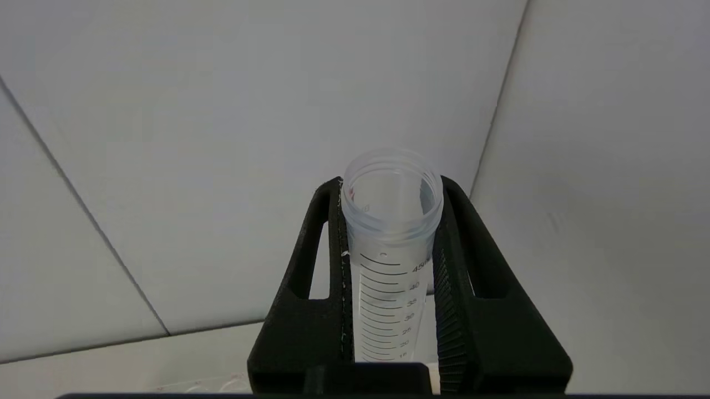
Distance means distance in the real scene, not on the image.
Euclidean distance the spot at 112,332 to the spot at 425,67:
484mm
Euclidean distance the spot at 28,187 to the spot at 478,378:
383mm
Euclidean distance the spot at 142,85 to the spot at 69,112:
61mm
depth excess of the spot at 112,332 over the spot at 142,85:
181mm
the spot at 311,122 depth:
322mm
